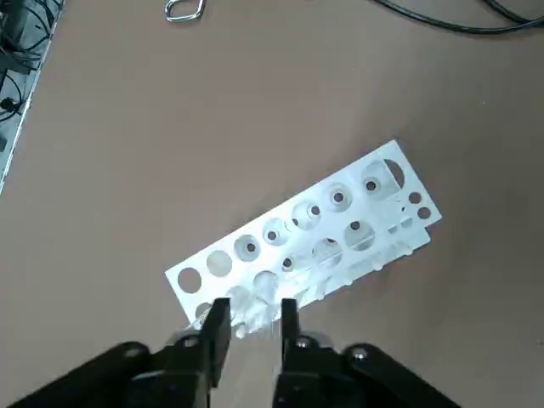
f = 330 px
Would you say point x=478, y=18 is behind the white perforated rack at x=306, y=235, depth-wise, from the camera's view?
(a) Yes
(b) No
a

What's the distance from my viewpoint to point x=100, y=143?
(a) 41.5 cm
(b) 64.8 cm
a

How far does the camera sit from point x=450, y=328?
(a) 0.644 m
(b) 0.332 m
b

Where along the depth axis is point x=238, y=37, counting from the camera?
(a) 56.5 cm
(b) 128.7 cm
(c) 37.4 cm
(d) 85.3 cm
c

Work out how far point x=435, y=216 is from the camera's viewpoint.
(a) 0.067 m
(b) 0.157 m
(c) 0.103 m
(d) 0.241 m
d

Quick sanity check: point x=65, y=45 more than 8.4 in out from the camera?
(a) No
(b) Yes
b

